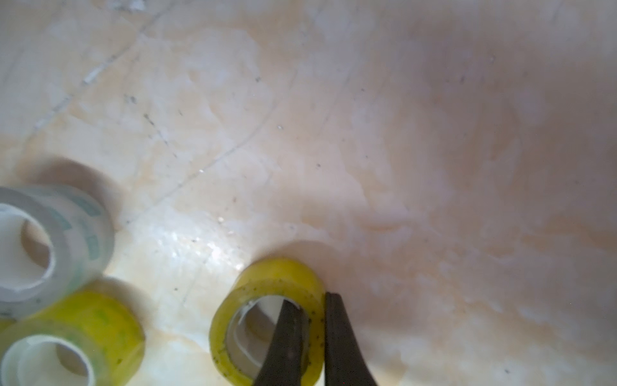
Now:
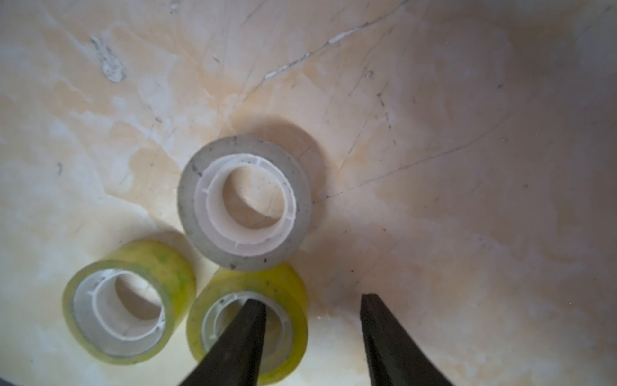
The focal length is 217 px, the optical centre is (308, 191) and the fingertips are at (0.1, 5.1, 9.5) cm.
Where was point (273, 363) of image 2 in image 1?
out of view
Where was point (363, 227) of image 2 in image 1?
[173, 243]
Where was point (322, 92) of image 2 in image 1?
[92, 126]
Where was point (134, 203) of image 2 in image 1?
out of view
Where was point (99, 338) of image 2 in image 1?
out of view
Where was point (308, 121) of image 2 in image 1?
[87, 156]
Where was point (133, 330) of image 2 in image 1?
out of view
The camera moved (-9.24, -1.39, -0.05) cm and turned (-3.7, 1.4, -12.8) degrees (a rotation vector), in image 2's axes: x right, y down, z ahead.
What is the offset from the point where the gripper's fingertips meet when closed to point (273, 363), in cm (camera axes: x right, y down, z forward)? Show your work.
In image 1: out of view, so can't triangulate
Depth by eye ≈ 8.5 cm
Right of the camera ≈ -1.4 cm
Down from the camera ≈ 6.3 cm
Offset = (right, down, depth) - fingertips = (-1.4, 6.3, 8.5) - (0.1, 5.1, 9.5) = (-1.5, 1.2, -1.0) cm
Would the fingertips close on that exact spot? yes
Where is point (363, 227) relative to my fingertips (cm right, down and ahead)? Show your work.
In image 1: (173, 243)
Lens distortion: small
Without the rotation = (173, 243) rotated by (3.7, -1.4, 12.8) degrees = (160, 197)
Parallax in x = 160 - 363 = -203 px
Pixels from centre = 160 - 308 = -148 px
Depth = (focal length × move right - pixels from centre × move ahead) / parallax = (217 × (-9.24) - (-148) × (-0.05)) / (-203) = (-2005.08 - 7.4) / (-203) = -2012.48 / (-203) = 9.9 cm
Right of the camera = (x - centre x) × depth / focal length = (363 - 308) × 9.9 / 217 = 2.5 cm
Down from the camera = (y - centre y) × depth / focal length = (227 - 191) × 9.9 / 217 = 1.6 cm
Offset = (right, down, depth) - fingertips = (2.5, 1.6, 9.9) - (0.1, 5.1, 9.5) = (2.4, -3.5, 0.4) cm
Would the fingertips close on that exact spot? no
